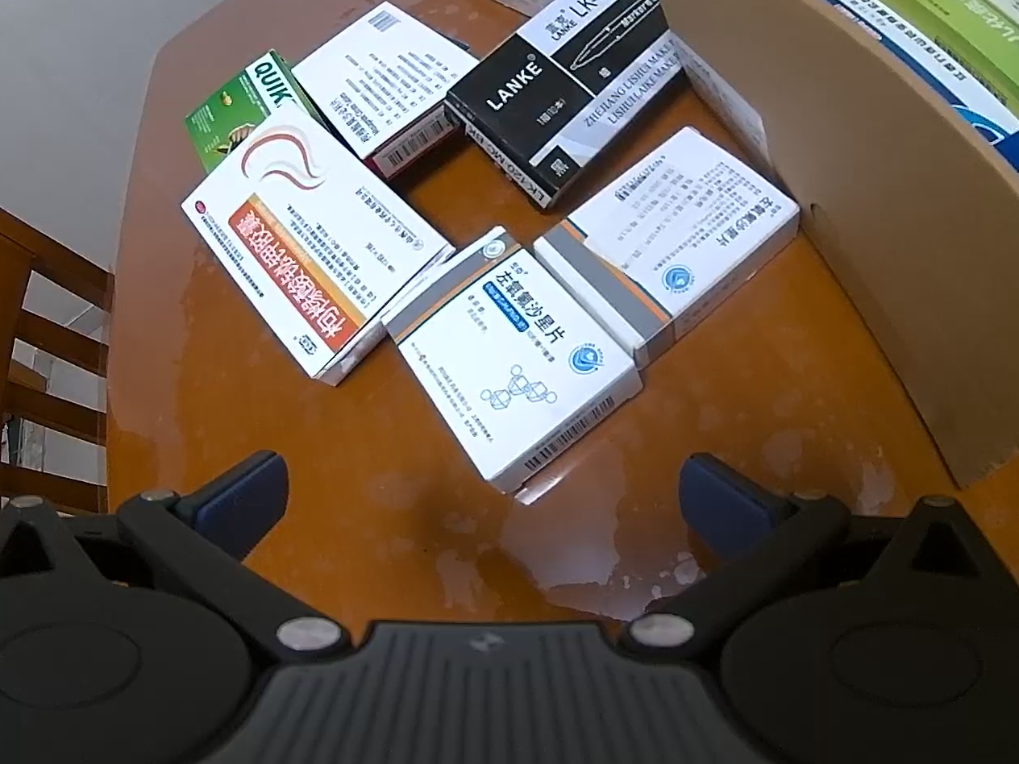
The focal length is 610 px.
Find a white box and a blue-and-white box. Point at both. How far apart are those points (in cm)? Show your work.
White box: at (516, 367), depth ≈ 19.0 cm
Blue-and-white box: at (928, 60), depth ≈ 15.8 cm
Difference in the image plane ≈ 18.2 cm
Depth difference = 19.0 - 15.8 = 3.2 cm
Straight-line distance = √(difference in the image plane² + depth difference²) = √(18.2² + 3.2²) = 18.5 cm
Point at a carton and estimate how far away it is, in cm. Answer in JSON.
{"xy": [1000, 319], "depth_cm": 9.1}
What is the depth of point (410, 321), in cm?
21.5
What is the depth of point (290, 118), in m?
0.268
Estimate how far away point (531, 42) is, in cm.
22.7
